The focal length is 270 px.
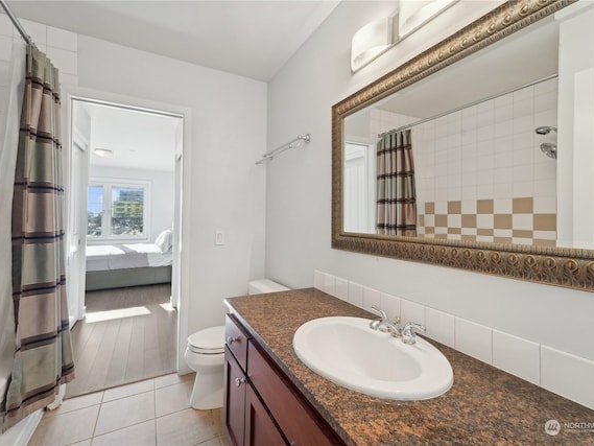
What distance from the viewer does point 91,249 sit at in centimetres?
451

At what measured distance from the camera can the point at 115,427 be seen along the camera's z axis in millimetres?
1530

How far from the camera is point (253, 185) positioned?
2388 millimetres

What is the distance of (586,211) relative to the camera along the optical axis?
25.8 inches

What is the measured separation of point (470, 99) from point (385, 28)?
55cm

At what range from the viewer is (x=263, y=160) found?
2.27 m

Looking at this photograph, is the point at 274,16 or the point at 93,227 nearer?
the point at 274,16

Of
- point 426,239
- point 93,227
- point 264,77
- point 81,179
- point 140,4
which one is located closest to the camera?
point 426,239

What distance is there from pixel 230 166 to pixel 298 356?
1.81m

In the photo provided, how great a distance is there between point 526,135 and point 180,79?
223cm

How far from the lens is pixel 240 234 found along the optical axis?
2343 millimetres

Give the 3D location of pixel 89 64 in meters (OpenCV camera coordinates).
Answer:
(-1.43, -1.09, 1.81)

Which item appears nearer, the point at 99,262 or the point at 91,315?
the point at 91,315

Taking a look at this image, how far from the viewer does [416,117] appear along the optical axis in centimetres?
108

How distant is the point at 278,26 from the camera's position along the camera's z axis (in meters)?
1.74

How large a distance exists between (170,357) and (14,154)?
1858mm

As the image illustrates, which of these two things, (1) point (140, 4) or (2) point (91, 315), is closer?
(1) point (140, 4)

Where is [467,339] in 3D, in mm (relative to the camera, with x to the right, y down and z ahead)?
(539, 372, 882)

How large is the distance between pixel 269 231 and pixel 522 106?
72.6 inches

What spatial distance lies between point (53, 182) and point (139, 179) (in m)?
5.63

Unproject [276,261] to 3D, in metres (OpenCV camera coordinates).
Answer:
(-0.18, 0.32, 2.23)

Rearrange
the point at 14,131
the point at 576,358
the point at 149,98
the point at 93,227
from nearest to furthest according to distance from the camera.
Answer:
the point at 576,358 < the point at 14,131 < the point at 149,98 < the point at 93,227

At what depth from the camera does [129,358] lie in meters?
2.28
